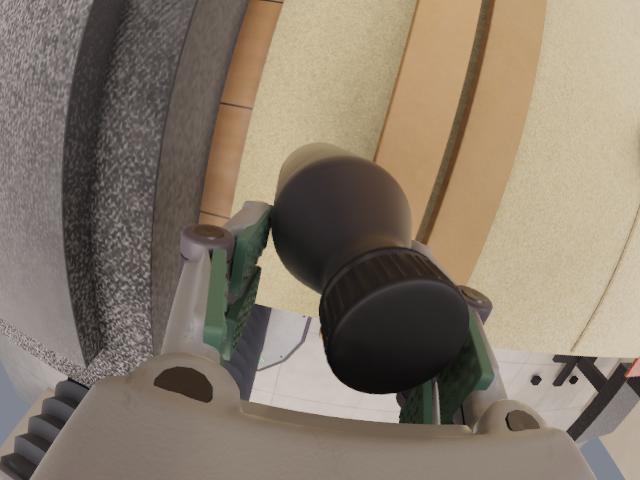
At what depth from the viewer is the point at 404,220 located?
100mm

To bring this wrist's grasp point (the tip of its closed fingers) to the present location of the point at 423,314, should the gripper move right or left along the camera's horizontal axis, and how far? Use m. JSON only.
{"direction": "right", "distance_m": 0.017}

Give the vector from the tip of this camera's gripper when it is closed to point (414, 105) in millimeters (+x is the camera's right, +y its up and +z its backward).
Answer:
(80, 138, -114)

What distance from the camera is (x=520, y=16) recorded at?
221mm

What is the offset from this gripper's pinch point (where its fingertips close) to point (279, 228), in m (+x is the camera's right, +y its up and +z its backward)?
(-0.018, 0.025, 0.014)

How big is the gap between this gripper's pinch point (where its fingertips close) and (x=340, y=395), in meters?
1.522

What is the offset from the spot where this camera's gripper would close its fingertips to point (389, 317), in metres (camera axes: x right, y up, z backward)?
(0.010, 0.006, 0.072)

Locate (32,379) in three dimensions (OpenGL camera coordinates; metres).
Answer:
(-2.454, -1.191, -1.598)

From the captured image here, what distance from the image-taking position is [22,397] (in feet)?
5.734

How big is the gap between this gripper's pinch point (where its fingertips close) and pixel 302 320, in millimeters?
874

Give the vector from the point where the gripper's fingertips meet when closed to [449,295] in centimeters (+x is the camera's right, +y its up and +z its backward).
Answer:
(2.2, 1.0, 7.2)

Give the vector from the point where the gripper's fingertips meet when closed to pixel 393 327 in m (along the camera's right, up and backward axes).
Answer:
(0.011, 0.003, 0.071)

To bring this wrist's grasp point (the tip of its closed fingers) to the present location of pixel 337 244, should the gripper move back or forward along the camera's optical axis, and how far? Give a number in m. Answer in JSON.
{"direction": "back", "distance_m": 0.043}

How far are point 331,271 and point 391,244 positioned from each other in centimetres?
1.7

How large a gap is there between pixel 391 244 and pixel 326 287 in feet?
0.070

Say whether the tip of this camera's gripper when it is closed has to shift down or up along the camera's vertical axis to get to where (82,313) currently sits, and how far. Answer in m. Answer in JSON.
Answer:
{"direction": "down", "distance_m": 0.052}

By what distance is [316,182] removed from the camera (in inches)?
4.16

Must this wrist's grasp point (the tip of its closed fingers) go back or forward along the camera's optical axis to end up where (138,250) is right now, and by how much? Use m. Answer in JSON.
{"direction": "forward", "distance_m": 0.110}

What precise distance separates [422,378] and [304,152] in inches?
5.21

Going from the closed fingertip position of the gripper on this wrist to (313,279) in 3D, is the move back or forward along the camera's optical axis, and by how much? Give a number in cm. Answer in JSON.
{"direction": "back", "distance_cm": 3.3}
